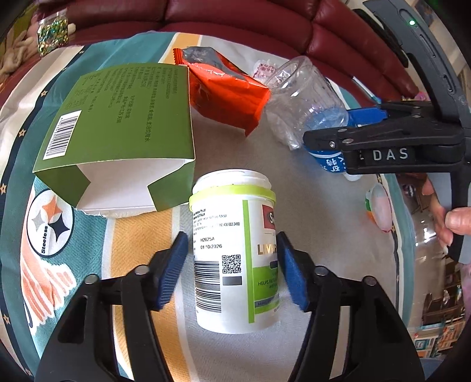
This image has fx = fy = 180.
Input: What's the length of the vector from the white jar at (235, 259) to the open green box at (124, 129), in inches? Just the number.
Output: 3.3
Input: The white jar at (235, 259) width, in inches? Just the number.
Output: 1.7
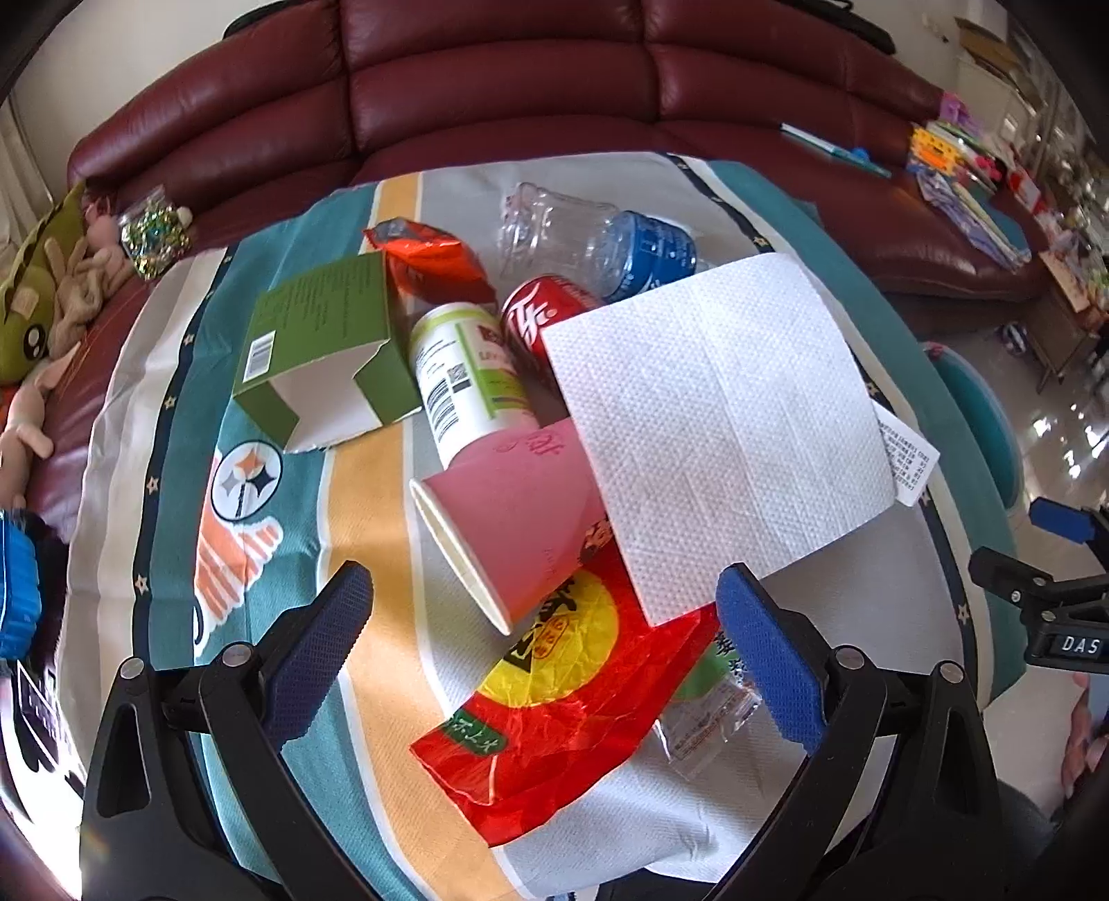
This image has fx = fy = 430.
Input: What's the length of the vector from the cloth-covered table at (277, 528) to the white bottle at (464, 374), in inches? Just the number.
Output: 5.5
